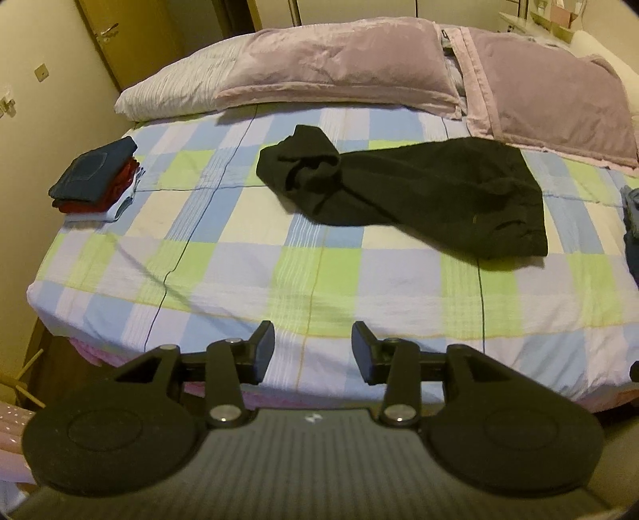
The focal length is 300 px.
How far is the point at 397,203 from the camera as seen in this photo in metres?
0.560

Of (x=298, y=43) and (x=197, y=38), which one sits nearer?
(x=298, y=43)

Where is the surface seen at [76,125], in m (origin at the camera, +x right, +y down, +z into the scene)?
(-1.495, -0.841, 1.312)

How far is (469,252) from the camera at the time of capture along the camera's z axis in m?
0.473

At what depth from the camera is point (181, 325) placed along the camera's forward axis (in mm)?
492

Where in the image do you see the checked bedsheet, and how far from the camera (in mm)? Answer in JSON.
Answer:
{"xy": [240, 256], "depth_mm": 564}

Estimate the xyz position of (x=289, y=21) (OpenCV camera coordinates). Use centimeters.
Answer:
(-15.4, -159.6, 155.3)

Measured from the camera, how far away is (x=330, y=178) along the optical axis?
0.584 m

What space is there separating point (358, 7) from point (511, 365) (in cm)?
212.8

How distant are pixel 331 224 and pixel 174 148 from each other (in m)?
0.624

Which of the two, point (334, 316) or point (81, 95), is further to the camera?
point (81, 95)

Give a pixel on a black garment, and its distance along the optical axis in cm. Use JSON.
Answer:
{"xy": [419, 192], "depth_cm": 55.6}

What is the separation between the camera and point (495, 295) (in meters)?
0.439

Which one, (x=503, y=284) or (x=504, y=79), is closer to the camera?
(x=503, y=284)

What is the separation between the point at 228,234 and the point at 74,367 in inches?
53.80

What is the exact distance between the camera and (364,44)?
28.30 inches

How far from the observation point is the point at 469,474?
38 millimetres

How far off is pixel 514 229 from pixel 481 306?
0.557ft

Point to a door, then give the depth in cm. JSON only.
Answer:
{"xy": [116, 44], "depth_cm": 134.7}

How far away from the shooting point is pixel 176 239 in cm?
61.4
